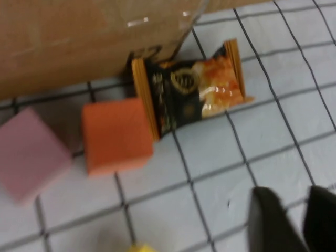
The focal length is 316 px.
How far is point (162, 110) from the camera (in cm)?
23.5
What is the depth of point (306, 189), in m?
0.25
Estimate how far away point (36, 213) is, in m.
0.20
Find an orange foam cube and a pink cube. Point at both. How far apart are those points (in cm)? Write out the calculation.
Orange foam cube: at (116, 134), depth ≈ 19.6 cm
Pink cube: at (29, 154), depth ≈ 17.9 cm
Gap across the image ≈ 4.8 cm
Depth gap = 19.6 − 17.9 = 1.7 cm
Distance = √(gap across the image² + depth gap²) = √(4.8² + 1.7²) = 5.1 cm
